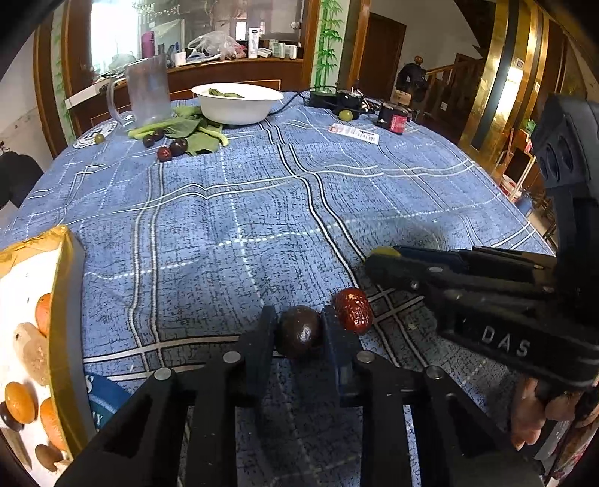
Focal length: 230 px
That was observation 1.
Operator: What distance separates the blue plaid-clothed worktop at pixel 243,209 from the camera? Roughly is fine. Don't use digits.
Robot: Nineteen centimetres
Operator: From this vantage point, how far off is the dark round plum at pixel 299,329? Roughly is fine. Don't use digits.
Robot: Eleven centimetres
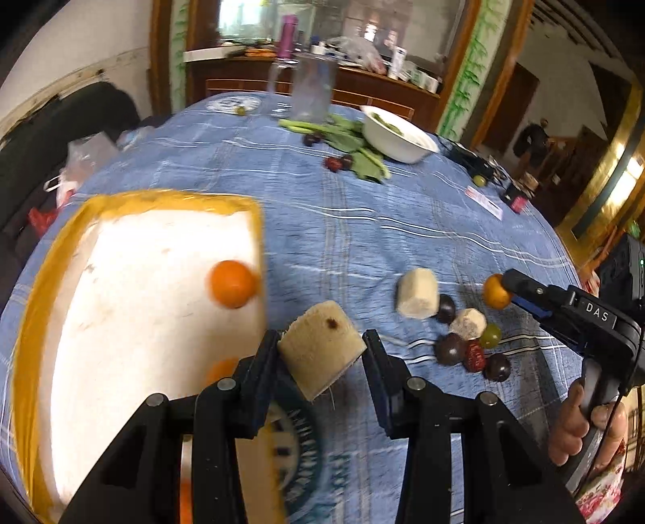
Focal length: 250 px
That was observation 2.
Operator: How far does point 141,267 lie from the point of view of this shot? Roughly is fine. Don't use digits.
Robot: Eighteen centimetres
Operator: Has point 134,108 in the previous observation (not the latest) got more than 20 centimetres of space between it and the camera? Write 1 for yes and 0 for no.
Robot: 1
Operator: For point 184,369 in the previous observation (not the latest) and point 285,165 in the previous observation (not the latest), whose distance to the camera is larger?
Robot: Point 285,165 in the previous observation (not the latest)
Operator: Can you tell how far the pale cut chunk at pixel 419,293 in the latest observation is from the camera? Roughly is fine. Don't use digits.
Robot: Eighteen centimetres
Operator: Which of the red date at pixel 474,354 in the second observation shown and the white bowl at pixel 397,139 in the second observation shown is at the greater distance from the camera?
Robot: The white bowl
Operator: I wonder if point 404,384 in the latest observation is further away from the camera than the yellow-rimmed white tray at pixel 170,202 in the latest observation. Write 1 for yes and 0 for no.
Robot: 0
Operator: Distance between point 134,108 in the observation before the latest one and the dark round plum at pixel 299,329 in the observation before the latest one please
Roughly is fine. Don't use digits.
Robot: Forty-five centimetres
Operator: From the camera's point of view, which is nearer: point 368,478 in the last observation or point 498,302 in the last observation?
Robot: Point 368,478 in the last observation
